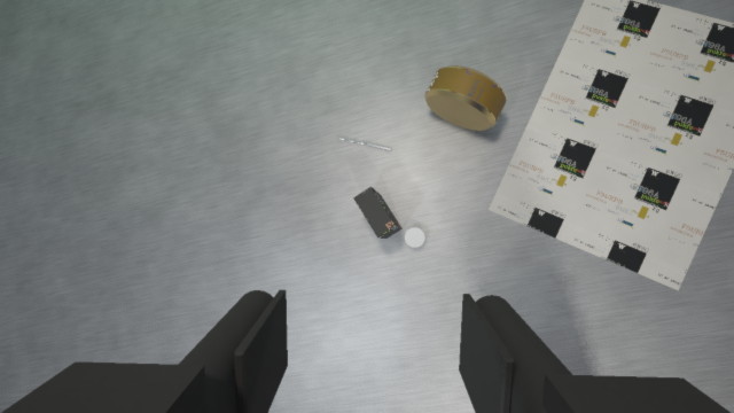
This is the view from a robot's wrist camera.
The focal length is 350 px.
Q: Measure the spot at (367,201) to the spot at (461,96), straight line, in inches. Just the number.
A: 5.6
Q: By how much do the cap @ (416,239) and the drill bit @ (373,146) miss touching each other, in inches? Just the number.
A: 4.0
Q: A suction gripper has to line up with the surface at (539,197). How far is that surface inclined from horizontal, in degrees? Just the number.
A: 0
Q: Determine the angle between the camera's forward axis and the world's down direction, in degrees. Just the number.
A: 13
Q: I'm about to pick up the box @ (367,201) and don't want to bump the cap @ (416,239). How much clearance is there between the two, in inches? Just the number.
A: 0.3
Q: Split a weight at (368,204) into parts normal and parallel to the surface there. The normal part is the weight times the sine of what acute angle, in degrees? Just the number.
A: 90
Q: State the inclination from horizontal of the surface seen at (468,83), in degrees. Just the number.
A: 1
